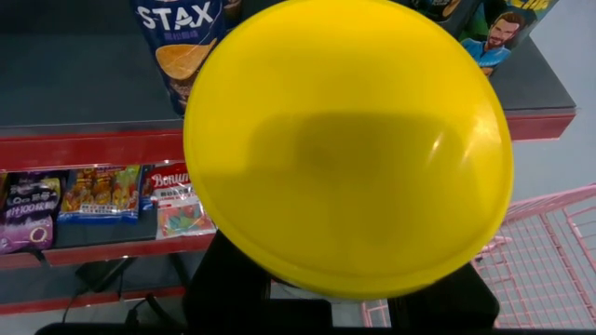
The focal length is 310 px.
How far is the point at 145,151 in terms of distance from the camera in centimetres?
33.5

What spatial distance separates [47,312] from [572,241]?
148.2 cm

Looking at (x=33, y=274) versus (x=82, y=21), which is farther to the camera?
(x=33, y=274)

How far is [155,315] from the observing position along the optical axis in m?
1.020

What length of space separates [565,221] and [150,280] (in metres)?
1.183

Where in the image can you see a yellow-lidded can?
[346, 139]

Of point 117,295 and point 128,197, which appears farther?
point 117,295

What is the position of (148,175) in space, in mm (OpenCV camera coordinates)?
(-343, 11, 715)

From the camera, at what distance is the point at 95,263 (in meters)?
0.982

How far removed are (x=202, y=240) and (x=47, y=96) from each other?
0.450m

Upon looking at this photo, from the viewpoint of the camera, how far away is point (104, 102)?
1.097 feet

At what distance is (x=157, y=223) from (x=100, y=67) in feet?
1.377

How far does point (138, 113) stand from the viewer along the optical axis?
0.330m

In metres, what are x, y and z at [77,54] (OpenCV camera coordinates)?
(-0.259, -0.138, 0.364)

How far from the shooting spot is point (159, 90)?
0.348 metres

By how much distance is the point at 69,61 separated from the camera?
14.10 inches

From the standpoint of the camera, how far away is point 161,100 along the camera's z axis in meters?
0.341

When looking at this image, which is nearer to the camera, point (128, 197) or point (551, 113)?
point (551, 113)
